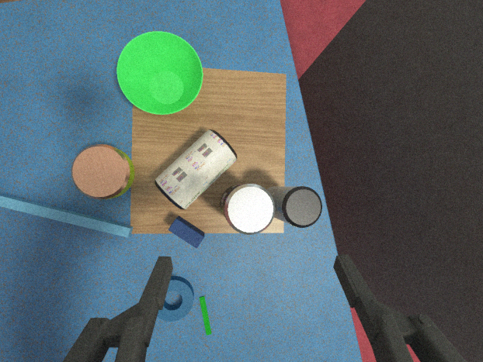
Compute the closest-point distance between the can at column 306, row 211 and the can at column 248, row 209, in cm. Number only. 0.6
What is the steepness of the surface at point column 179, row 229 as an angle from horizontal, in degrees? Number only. 0
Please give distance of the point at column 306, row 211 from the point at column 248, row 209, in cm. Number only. 7.3
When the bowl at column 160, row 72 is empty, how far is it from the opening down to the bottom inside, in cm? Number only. 5.4
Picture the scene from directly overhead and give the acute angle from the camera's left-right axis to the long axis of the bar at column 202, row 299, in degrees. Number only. 79
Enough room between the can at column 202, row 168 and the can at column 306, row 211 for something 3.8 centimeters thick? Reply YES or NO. YES
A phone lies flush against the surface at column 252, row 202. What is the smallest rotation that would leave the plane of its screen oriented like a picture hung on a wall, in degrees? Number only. 90
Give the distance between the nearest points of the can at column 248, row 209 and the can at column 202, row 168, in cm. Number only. 2.4
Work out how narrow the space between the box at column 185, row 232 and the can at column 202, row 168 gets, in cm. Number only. 1.5
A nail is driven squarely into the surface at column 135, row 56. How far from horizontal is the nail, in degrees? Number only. 29
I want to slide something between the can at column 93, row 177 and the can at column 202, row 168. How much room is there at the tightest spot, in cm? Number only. 4.0
